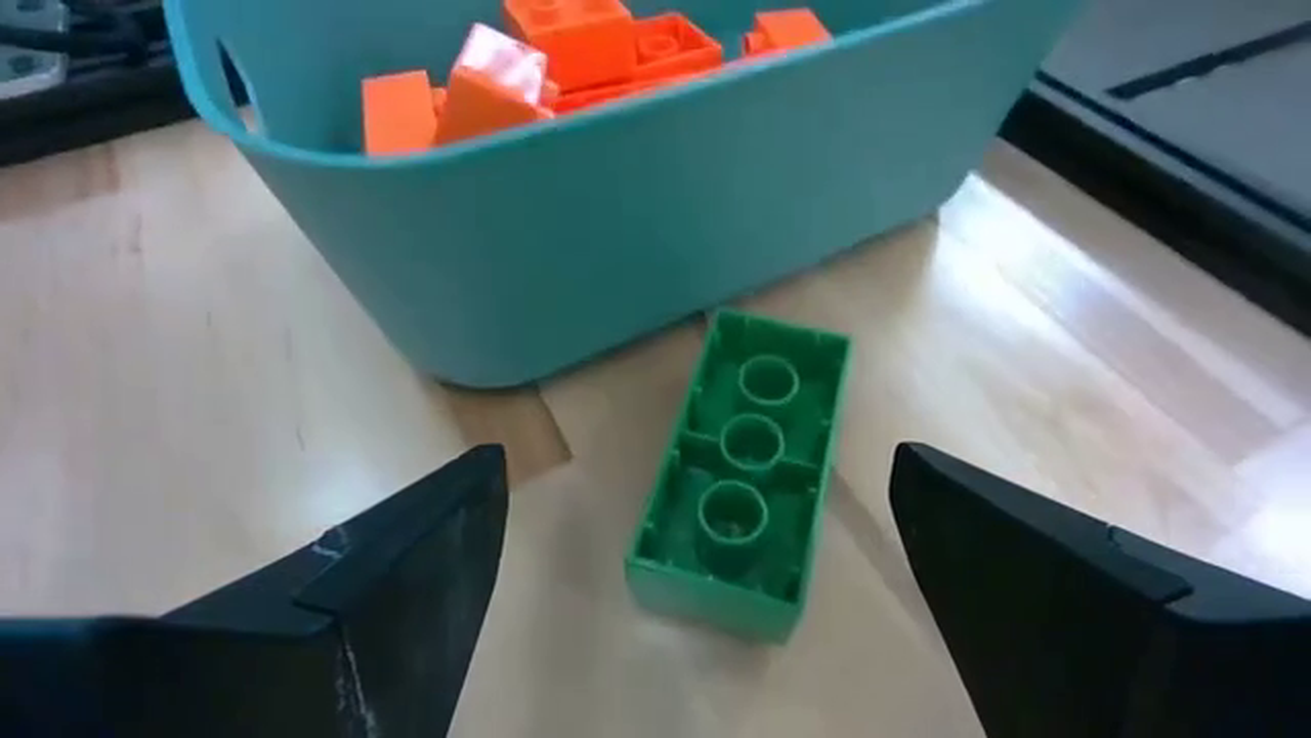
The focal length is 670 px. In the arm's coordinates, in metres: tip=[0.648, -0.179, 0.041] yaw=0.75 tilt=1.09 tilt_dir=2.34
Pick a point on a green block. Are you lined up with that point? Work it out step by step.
Green block: pixel (717, 564)
Spot straight below the gripper: (713, 523)
Offset right in the image ≈ 0.001 m
Offset up in the image ≈ -0.005 m
Image right, in the arm's axes = (cos(yaw), sin(yaw)) = (cos(0.75), sin(0.75)) = (0.732, 0.682)
Image up, in the arm's axes = (-sin(yaw), cos(yaw)) = (-0.682, 0.732)
Move = offset right × image right + offset up × image up = 0.001 × (0.732, 0.682) + (-0.005) × (-0.682, 0.732) = (0.004, -0.003) m
New position = tip + move = (0.648, -0.179) + (0.004, -0.003) = (0.652, -0.182) m
Length of the move = √(0.004² + (-0.003)²) = 0.005 m
Lined up (within 0.02 m)? 0.005 < 0.02, so yes
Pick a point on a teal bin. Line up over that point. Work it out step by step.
Teal bin: pixel (521, 244)
Spot straight below the gripper: (713, 523)
Offset right in the image ≈ -0.034 m
Offset up in the image ≈ 0.038 m
Image right, in the arm's axes = (cos(yaw), sin(yaw)) = (cos(0.75), sin(0.75)) = (0.732, 0.682)
Image up, in the arm's axes = (-sin(yaw), cos(yaw)) = (-0.682, 0.732)
Move = offset right × image right + offset up × image up = -0.034 × (0.732, 0.682) + 0.038 × (-0.682, 0.732) = (-0.051, 0.005) m
New position = tip + move = (0.648, -0.179) + (-0.051, 0.005) = (0.597, -0.174) m
Length of the move = √((-0.051)² + 0.005²) = 0.051 m
Already lined up (within 0.02 m)? 0.051 ≥ 0.02, so no
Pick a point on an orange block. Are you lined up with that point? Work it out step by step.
Orange block: pixel (584, 52)
Spot straight below the gripper: (713, 523)
Offset right in the image ≈ -0.031 m
Offset up in the image ≈ 0.143 m
Image right, in the arm's axes = (cos(yaw), sin(yaw)) = (cos(0.75), sin(0.75)) = (0.732, 0.682)
Image up, in the arm's axes = (-sin(yaw), cos(yaw)) = (-0.682, 0.732)
Move = offset right × image right + offset up × image up = -0.031 × (0.732, 0.682) + 0.143 × (-0.682, 0.732) = (-0.120, 0.084) m
New position = tip + move = (0.648, -0.179) + (-0.120, 0.084) = (0.528, -0.095) m
Length of the move = √((-0.120)² + 0.084²) = 0.146 m
Lined up (within 0.02 m)? 0.146 ≥ 0.02, so no
